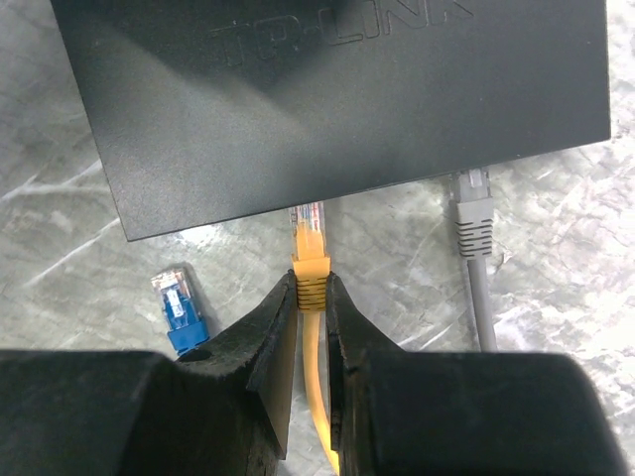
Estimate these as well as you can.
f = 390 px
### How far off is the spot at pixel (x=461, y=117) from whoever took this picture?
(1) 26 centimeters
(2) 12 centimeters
2

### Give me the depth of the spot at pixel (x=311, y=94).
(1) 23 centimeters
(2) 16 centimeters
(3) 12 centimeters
3

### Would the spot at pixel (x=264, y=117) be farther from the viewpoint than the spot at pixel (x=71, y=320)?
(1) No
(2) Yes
1

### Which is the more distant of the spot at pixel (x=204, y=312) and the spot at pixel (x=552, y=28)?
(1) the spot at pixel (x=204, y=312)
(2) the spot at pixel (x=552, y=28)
1

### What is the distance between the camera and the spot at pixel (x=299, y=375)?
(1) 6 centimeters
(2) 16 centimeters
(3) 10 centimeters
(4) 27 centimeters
2

